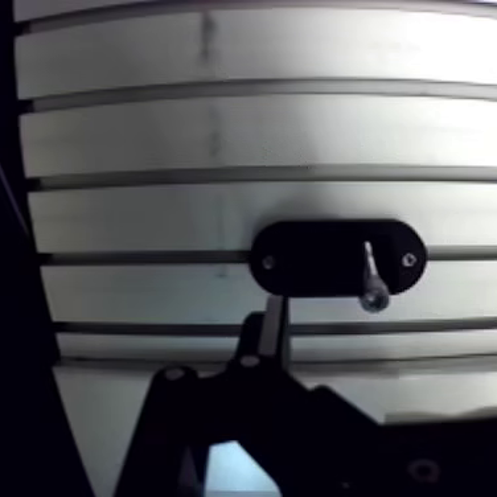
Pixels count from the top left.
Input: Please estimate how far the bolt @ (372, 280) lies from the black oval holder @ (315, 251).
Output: approx. 0.042 metres
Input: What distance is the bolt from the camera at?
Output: approx. 0.262 metres
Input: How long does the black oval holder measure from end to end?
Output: approx. 0.105 metres
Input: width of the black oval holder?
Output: approx. 0.045 metres
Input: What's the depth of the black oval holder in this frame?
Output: approx. 0.288 metres
